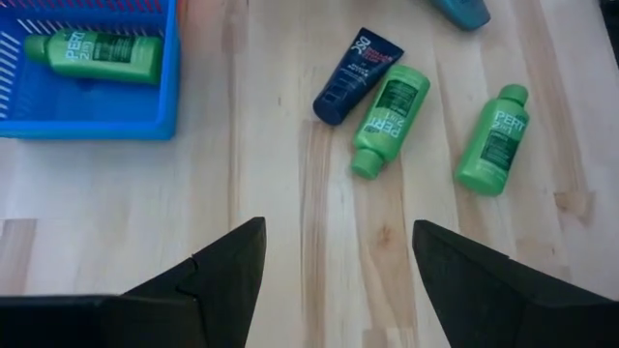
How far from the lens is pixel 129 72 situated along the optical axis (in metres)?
0.24

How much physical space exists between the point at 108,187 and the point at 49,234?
0.05 meters

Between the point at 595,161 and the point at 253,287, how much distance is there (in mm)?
333

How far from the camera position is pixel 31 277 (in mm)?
221

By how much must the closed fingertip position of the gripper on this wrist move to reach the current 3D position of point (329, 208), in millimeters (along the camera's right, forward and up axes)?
(4, 141, -6)

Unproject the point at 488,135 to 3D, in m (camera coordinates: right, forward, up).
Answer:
(0.143, 0.252, 0.033)

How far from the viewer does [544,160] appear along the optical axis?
0.901ft

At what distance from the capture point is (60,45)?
0.24m

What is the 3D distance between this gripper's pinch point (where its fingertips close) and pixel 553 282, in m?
0.06

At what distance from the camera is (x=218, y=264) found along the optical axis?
7.1cm

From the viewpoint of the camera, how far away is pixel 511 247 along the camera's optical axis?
0.837 ft

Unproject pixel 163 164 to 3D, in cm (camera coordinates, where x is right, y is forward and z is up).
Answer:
(-11.7, 24.7, 1.0)

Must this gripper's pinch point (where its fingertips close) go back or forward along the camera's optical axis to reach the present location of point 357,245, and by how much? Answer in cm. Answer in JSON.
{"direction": "forward", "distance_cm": 13.6}

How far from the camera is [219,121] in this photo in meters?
0.26

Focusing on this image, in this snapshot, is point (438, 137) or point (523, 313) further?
point (438, 137)

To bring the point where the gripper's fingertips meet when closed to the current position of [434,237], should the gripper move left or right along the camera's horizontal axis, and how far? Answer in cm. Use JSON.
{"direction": "right", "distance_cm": 2.6}

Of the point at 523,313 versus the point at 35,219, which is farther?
the point at 35,219

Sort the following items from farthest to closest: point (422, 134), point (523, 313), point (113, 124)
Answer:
point (422, 134), point (113, 124), point (523, 313)

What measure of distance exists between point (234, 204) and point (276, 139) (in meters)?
0.06

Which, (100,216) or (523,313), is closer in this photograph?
(523,313)

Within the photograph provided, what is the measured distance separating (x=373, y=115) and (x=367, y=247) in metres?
0.10

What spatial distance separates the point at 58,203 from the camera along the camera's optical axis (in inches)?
9.22

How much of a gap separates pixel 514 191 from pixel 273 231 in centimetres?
20.7

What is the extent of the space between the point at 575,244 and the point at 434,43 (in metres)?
0.21

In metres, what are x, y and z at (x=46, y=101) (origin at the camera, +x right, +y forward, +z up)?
(-0.216, 0.253, 0.061)

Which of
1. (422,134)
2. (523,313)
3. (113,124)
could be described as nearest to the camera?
(523,313)

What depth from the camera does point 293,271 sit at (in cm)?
23.7
